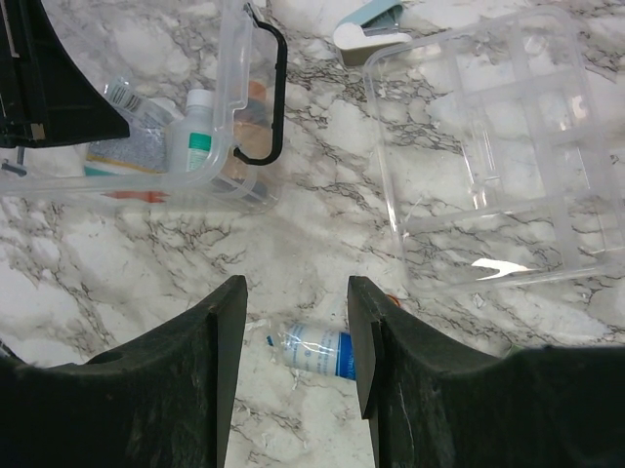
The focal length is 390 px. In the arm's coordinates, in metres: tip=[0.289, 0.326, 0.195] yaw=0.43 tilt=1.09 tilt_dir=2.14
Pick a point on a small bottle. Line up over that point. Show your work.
Small bottle: pixel (189, 134)
Spot straight below the gripper: (359, 297)
Gap right in the picture ≈ -0.132 m
Gap up in the picture ≈ 0.137 m
Picture right, in the arm's axes = (cos(yaw), sin(yaw)) = (cos(0.43), sin(0.43)) = (0.909, 0.417)
Picture up, in the arm's axes = (-sin(yaw), cos(yaw)) = (-0.417, 0.909)
Move = gap right · picture right + gap up · picture up = -0.132 · (0.909, 0.417) + 0.137 · (-0.417, 0.909) = (-0.177, 0.069) m
Target = tip + move = (0.289, 0.326) + (-0.177, 0.069) = (0.112, 0.395) m
Length of the move = √((-0.177)² + 0.069²) = 0.190 m
Lined up to begin with (within 0.02 m)? 0.190 ≥ 0.02, so no
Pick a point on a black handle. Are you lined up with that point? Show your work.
Black handle: pixel (280, 63)
Spot straight below the gripper: (359, 297)
Gap right in the picture ≈ -0.043 m
Gap up in the picture ≈ 0.172 m
Picture right, in the arm's axes = (cos(yaw), sin(yaw)) = (cos(0.43), sin(0.43)) = (0.909, 0.417)
Picture up, in the arm's axes = (-sin(yaw), cos(yaw)) = (-0.417, 0.909)
Move = gap right · picture right + gap up · picture up = -0.043 · (0.909, 0.417) + 0.172 · (-0.417, 0.909) = (-0.111, 0.138) m
Target = tip + move = (0.289, 0.326) + (-0.111, 0.138) = (0.178, 0.464) m
Length of the move = √((-0.111)² + 0.138²) = 0.177 m
Lined up (within 0.02 m)? 0.177 ≥ 0.02, so no
